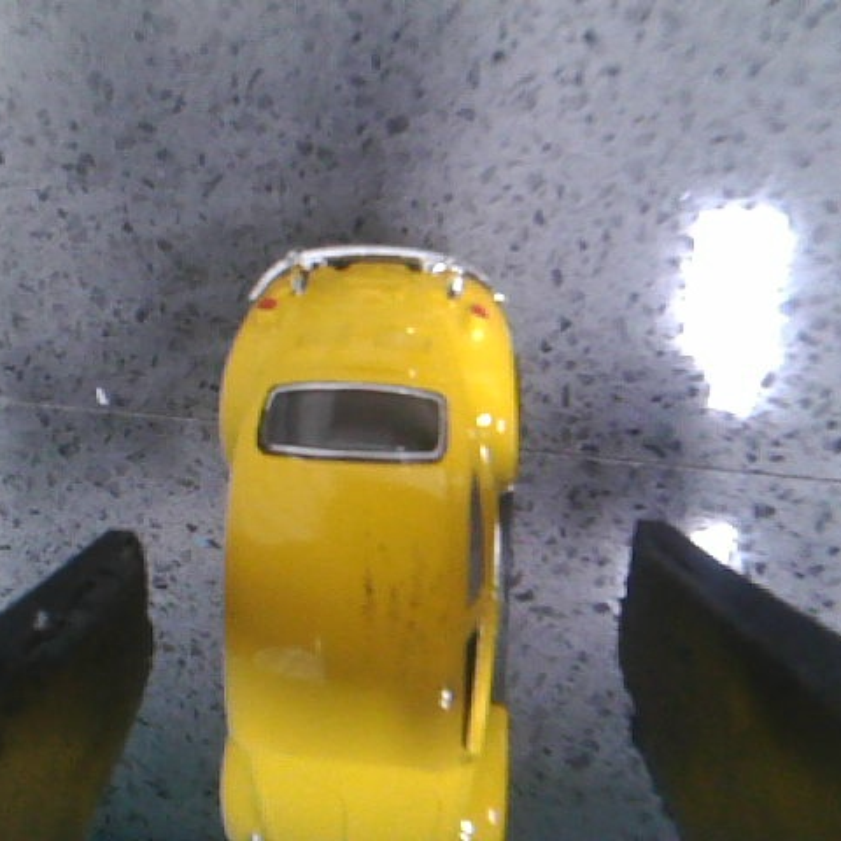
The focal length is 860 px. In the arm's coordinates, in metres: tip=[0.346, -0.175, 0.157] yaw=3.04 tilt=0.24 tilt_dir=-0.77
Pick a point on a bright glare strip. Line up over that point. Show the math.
Bright glare strip: at (736, 270)
Going straight down, the gripper lands at: (374, 631)
Gap right in the image: about 0.048 m
Gap up in the image: about 0.048 m
Image right, in the arm's axes = (cos(yaw), sin(yaw)) = (cos(3.04), sin(3.04)) = (-0.995, 0.101)
Image up, in the arm's axes = (-sin(yaw), cos(yaw)) = (-0.101, -0.995)
Move = gap right * image right + gap up * image up = 0.048 * (-0.995, 0.101) + 0.048 * (-0.101, -0.995) = (-0.053, -0.043) m
Goal = tip + move = (0.346, -0.175) + (-0.053, -0.043) = (0.293, -0.218) m
Length of the move = sqrt((-0.053)^2 + (-0.043)^2) = 0.068 m
Lined up to begin with (within 0.02 m)? 0.068 >= 0.02, so no
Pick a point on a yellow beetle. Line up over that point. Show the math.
Yellow beetle: at (370, 419)
Going straight down, the gripper lands at: (374, 631)
Gap right in the image: about -0.003 m
Gap up in the image: about 0.028 m
Image right, in the arm's axes = (cos(yaw), sin(yaw)) = (cos(3.04), sin(3.04)) = (-0.995, 0.101)
Image up, in the arm's axes = (-sin(yaw), cos(yaw)) = (-0.101, -0.995)
Move = gap right * image right + gap up * image up = -0.003 * (-0.995, 0.101) + 0.028 * (-0.101, -0.995) = (0.000, -0.028) m
Goal = tip + move = (0.346, -0.175) + (0.000, -0.028) = (0.346, -0.203) m
Length of the move = sqrt(0.000^2 + (-0.028)^2) = 0.028 m
Lined up to begin with (within 0.02 m)? 0.028 >= 0.02, so no
